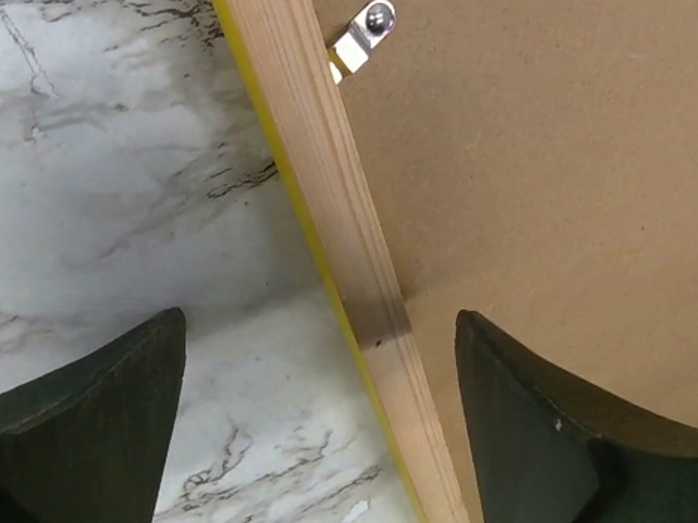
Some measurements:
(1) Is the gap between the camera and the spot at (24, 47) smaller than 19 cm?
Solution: yes
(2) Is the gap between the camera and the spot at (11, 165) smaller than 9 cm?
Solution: no
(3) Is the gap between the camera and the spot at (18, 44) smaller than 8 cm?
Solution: no
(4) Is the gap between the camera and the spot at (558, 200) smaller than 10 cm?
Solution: no
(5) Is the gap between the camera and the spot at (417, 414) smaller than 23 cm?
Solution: yes
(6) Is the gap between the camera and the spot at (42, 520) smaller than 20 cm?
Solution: yes
